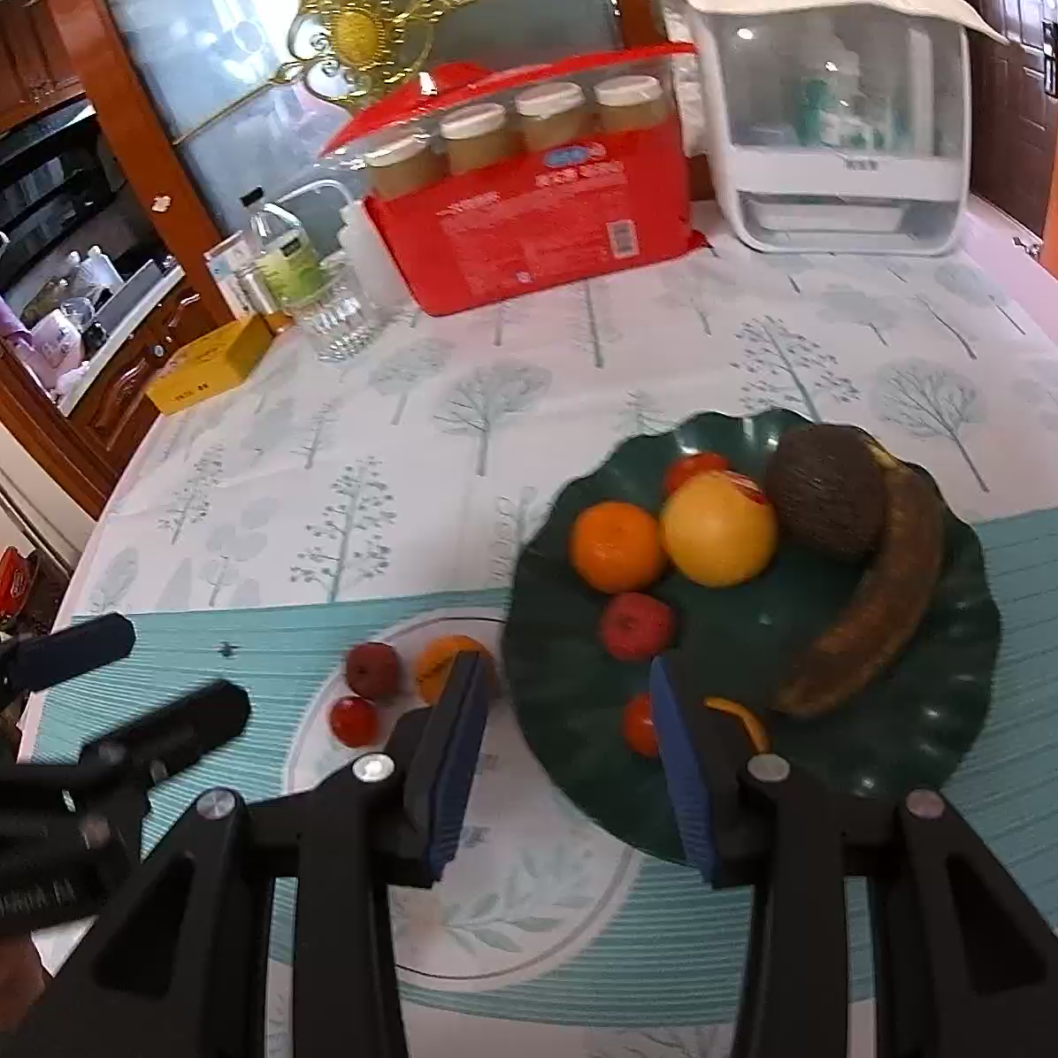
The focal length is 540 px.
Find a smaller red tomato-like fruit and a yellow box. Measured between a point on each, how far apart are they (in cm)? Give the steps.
Smaller red tomato-like fruit: at (637, 624), depth: about 23.4 cm
Yellow box: at (214, 364), depth: about 53.9 cm
Difference across the image: about 52.3 cm
Depth difference = 53.9 - 23.4 = 30.5 cm
Total distance = sqrt(difference across the image^2 + depth difference^2) = sqrt(52.3^2 + 30.5^2) = 60.5 cm
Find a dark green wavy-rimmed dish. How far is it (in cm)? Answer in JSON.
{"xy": [902, 735], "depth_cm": 18.1}
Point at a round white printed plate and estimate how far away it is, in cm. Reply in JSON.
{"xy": [539, 879], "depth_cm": 20.3}
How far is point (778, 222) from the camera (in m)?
0.43
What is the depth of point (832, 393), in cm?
32.9
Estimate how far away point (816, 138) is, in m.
0.35
